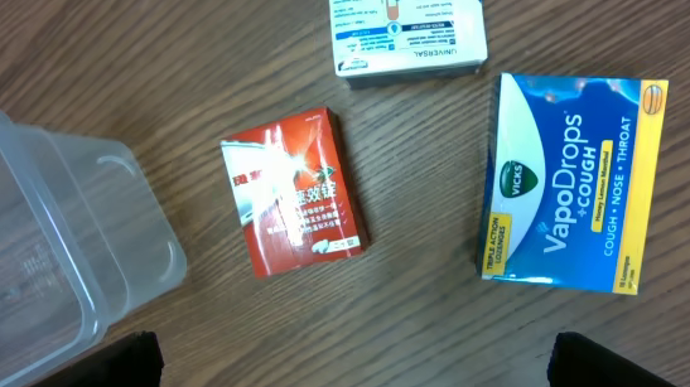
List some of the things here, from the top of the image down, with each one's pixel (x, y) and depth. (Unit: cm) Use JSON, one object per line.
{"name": "blue cough drops box", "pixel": [569, 185], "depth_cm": 21.3}
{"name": "red medicine box", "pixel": [292, 197], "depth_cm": 23.8}

